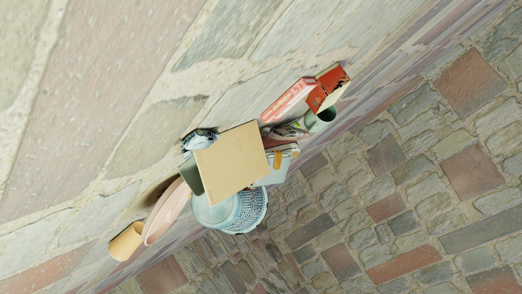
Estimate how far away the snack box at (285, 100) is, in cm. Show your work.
Edges: (263, 122), (313, 77)
True size: about 17.1 cm
Size in the image = sqrt((313 - 263)^2 + (122 - 77)^2) = 67 px
Focal length: about 370 px
Distance from the camera = focal length * true size / size in the image = 370 * 17.1 / 67 = 94.4 cm
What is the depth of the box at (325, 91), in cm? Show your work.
Edges: (306, 103), (346, 73)
True size: about 13.7 cm
Size in the image = sqrt((346 - 306)^2 + (103 - 73)^2) = 50 px
Distance from the camera = focal length * true size / size in the image = 370 * 13.7 / 50 = 101.4 cm
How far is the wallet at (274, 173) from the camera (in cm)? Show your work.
Edges: (247, 186), (291, 153)
True size: about 15.4 cm
Size in the image = sqrt((291 - 247)^2 + (186 - 153)^2) = 55 px
Distance from the camera = focal length * true size / size in the image = 370 * 15.4 / 55 = 103.6 cm
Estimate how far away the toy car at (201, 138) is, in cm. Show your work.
Edges: (182, 140), (220, 136)
True size: about 8.1 cm
Size in the image = sqrt((220 - 182)^2 + (140 - 136)^2) = 38 px
Distance from the camera = focal length * true size / size in the image = 370 * 8.1 / 38 = 78.9 cm
